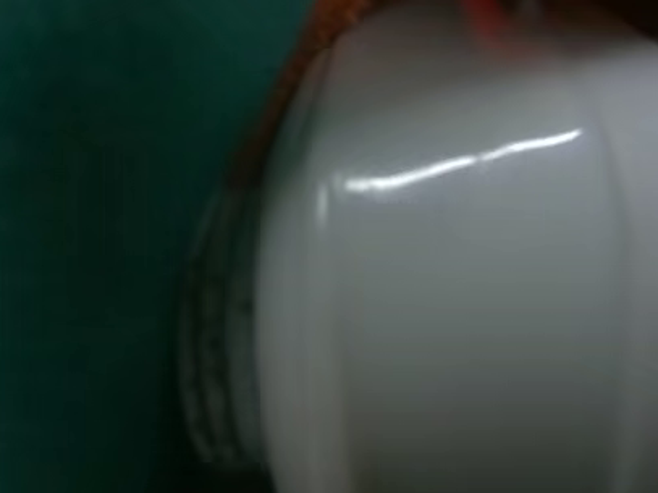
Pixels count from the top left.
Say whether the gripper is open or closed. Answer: can't tell from this view
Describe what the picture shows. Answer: A blurry close-up of a glossy white, rounded object with a ridged part on its left side, against a dark green background.
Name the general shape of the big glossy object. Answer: rounded, roughly cylindrical
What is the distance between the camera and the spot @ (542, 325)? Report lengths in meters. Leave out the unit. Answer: 0.05
